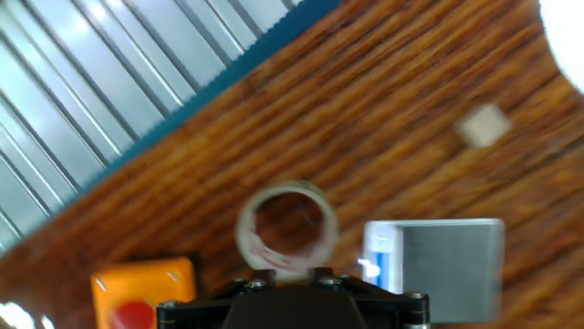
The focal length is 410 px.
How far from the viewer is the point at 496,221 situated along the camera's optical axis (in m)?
0.414

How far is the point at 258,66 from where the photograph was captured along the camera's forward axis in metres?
0.402

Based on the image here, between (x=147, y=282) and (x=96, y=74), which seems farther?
(x=96, y=74)

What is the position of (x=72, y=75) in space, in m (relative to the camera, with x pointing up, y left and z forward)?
(0.093, 0.219, 0.406)

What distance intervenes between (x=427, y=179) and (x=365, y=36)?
0.503 ft

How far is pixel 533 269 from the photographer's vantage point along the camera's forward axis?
422 millimetres

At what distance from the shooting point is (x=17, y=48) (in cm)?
40.4

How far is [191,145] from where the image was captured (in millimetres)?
412

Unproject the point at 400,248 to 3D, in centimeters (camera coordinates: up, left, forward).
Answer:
(-7.7, -10.4, 41.1)

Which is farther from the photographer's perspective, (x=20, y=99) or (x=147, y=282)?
(x=20, y=99)

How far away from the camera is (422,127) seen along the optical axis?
1.335 ft

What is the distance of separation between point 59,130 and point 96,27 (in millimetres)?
107

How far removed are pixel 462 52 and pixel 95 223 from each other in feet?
1.318

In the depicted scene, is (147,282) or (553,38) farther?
(553,38)

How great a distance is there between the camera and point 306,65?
40.1 cm

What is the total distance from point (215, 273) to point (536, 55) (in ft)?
1.254

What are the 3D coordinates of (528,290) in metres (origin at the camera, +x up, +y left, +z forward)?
(-0.123, -0.240, 0.425)

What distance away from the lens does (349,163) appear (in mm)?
412

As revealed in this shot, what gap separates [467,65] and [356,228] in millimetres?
192

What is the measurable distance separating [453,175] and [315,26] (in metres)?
0.200

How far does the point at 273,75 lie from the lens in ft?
1.320
